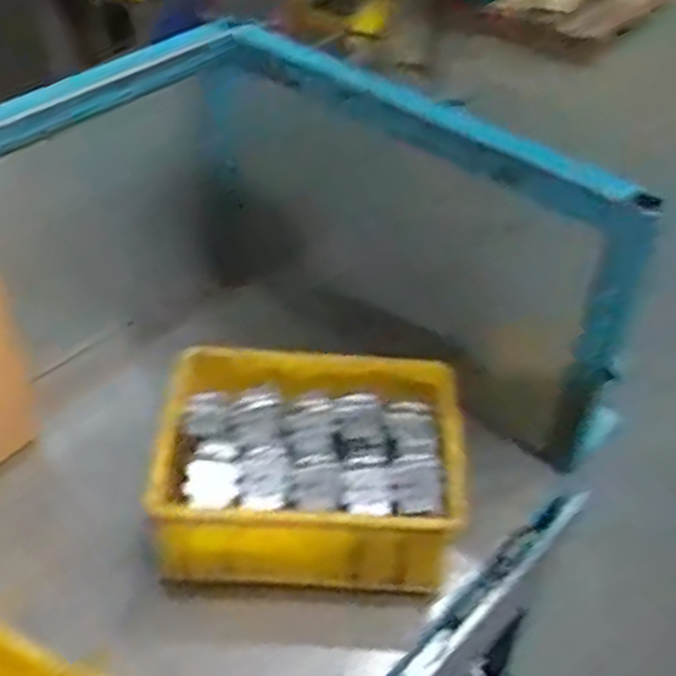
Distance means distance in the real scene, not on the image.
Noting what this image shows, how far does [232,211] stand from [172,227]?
0.094m

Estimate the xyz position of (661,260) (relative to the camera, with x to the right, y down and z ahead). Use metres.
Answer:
(0.491, -0.118, 1.369)

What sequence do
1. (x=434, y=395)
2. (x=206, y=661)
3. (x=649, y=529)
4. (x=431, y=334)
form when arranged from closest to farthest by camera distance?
1. (x=206, y=661)
2. (x=434, y=395)
3. (x=431, y=334)
4. (x=649, y=529)

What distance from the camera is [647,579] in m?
1.769

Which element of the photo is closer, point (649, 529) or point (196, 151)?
point (196, 151)

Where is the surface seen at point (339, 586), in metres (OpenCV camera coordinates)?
(0.001, 0.273, 0.976)

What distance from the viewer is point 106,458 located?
1.125 m

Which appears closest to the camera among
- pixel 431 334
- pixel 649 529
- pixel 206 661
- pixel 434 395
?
pixel 206 661

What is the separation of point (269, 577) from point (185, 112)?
591 millimetres

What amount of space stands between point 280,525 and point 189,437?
14.3cm

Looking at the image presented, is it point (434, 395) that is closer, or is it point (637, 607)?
point (434, 395)

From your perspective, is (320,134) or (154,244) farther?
(154,244)

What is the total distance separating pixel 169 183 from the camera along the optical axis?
47.32 inches

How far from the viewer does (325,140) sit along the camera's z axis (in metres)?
1.086

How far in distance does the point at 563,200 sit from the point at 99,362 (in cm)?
72.2

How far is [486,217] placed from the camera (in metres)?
1.043

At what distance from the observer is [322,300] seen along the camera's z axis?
1223mm

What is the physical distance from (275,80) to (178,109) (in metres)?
0.148

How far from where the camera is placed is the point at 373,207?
110.6 cm

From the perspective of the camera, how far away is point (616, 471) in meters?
1.656

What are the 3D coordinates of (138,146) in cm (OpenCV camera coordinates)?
(-26.7, -25.5, 119.5)

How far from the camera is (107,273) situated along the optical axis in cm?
128.4

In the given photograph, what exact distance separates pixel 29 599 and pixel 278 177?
58.6 centimetres
